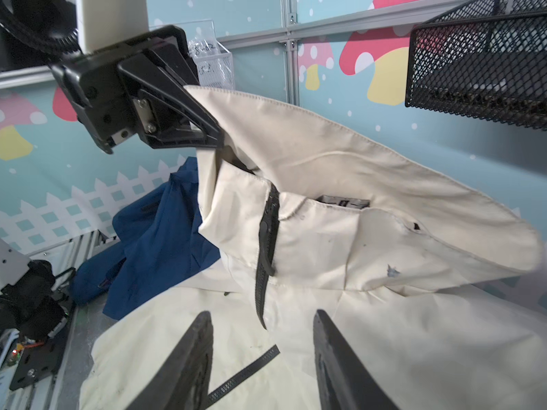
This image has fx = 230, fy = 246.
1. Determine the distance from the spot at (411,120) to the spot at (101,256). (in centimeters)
77.8 centimeters or so.
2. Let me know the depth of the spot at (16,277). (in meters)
About 0.361 meters from the camera.
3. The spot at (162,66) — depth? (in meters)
Approximately 0.160 meters.
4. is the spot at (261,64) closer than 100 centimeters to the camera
yes
